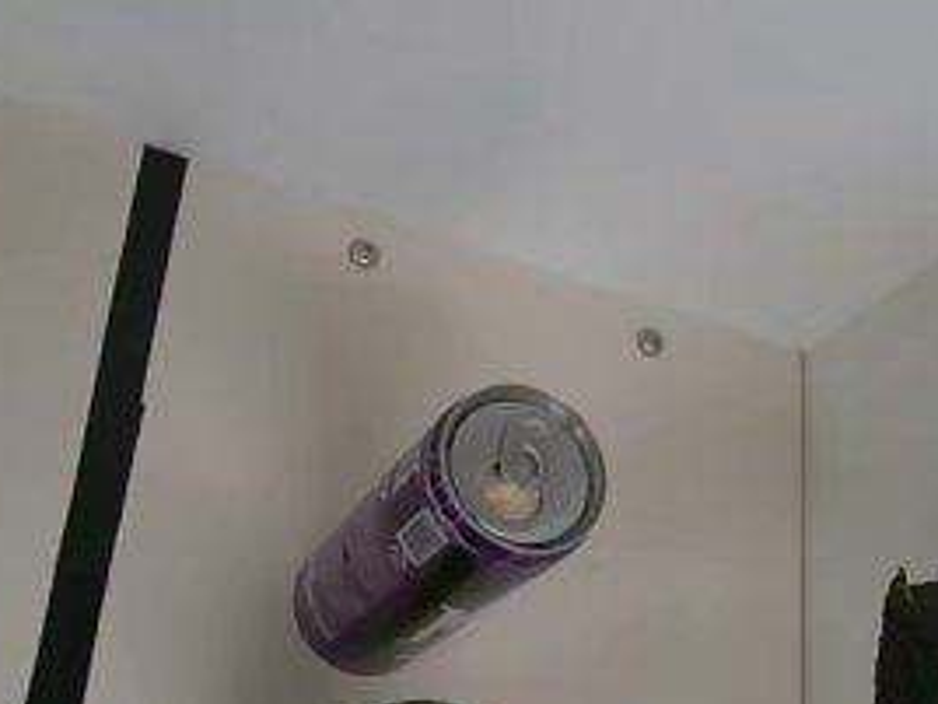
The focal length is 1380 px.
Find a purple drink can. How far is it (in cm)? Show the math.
Location: (495, 495)
Edges: (385, 472), (506, 594)
Size in the image = sqrt((506 - 385)^2 + (594 - 472)^2) = 172 px
Actual size: about 5.4 cm
Depth = focal length * actual size / size in the image = 1380 * 5.4 / 172 = 43.3 cm
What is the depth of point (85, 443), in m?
0.512
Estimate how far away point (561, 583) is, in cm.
57.7
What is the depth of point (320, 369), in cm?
56.3
